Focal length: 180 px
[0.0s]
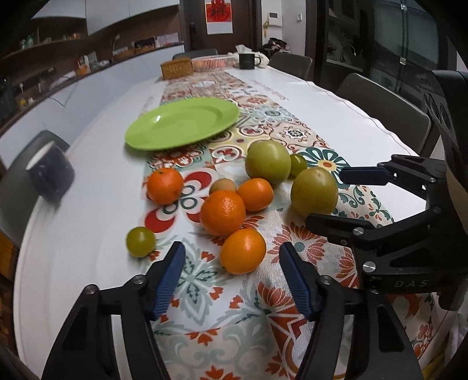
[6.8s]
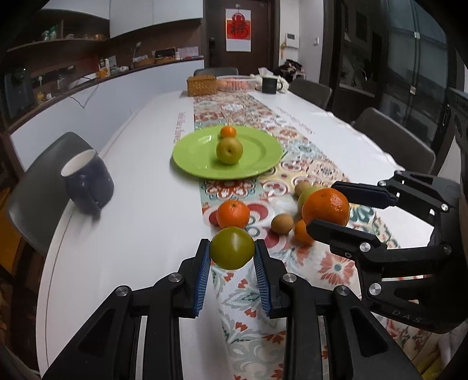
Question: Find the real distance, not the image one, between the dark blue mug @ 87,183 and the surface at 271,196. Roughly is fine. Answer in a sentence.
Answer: In the real scene, the dark blue mug @ 87,183 and the surface at 271,196 are separated by 293 millimeters, point to point.

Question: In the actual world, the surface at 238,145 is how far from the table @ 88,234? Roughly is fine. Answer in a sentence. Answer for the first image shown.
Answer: The real-world distance between the surface at 238,145 and the table @ 88,234 is approximately 242 millimeters.

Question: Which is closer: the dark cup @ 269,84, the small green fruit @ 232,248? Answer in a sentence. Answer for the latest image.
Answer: Out of the dark cup @ 269,84 and the small green fruit @ 232,248, closest to the camera is the small green fruit.

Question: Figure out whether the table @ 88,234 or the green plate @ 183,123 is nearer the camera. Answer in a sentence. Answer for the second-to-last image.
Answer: The nearer to the camera, of the green plate @ 183,123 and the table @ 88,234, is the table.

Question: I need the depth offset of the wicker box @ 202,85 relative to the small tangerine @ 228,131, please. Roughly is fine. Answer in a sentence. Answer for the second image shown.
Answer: The depth gap between the small tangerine @ 228,131 and the farther wicker box @ 202,85 is 411 millimeters.

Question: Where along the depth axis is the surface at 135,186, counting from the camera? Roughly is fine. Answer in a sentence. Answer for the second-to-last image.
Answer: In camera coordinates, the surface at 135,186 has a depth of 215 millimeters.

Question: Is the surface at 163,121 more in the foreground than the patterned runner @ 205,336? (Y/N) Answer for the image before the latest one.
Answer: N

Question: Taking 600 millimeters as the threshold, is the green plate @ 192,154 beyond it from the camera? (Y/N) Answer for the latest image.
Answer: N

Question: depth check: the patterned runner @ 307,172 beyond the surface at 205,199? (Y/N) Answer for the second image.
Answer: Y

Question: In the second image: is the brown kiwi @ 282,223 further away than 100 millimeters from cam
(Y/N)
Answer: Y

